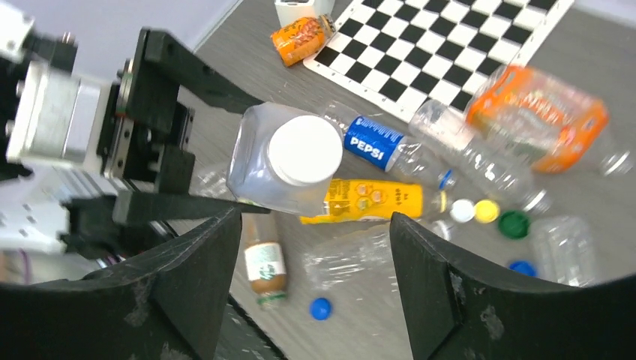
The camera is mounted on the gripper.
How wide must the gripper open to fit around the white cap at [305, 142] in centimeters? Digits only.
4.3
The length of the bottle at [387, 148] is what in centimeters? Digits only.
22.5
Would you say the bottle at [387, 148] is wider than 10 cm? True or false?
False.
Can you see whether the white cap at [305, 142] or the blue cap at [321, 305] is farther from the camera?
blue cap
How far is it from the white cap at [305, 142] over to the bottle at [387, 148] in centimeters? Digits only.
29.7
